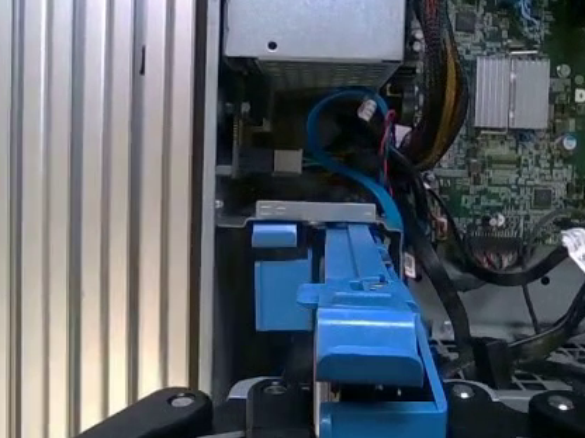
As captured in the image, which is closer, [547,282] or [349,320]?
[349,320]

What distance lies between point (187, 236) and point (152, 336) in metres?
0.070

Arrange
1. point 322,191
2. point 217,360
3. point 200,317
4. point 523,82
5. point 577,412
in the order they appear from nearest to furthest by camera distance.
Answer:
1. point 577,412
2. point 200,317
3. point 217,360
4. point 322,191
5. point 523,82

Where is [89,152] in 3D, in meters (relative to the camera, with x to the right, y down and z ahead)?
(-0.131, -0.043, 0.360)

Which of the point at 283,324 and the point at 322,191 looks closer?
the point at 283,324

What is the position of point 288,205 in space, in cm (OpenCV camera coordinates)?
(-0.1, -0.5, 20.4)

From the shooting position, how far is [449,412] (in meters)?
0.108

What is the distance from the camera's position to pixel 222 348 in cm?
24.4

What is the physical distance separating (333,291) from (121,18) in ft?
0.942

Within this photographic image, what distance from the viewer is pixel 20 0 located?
0.350 m

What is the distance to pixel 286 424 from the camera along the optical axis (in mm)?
102

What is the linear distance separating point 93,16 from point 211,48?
0.207 m

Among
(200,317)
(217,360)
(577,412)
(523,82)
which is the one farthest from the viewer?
(523,82)

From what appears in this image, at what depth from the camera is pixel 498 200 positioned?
0.334m

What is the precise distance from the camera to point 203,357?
19.9 centimetres

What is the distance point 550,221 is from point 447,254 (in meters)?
0.066

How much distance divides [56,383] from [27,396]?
0.85 inches

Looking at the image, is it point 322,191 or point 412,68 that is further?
point 412,68

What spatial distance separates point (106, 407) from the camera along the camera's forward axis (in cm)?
37.7

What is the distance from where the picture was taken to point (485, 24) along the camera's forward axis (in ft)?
1.057

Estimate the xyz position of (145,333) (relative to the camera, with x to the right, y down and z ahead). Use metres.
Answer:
(-0.096, 0.075, 0.372)

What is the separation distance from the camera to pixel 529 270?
12.93 inches

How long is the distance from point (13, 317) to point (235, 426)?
313mm
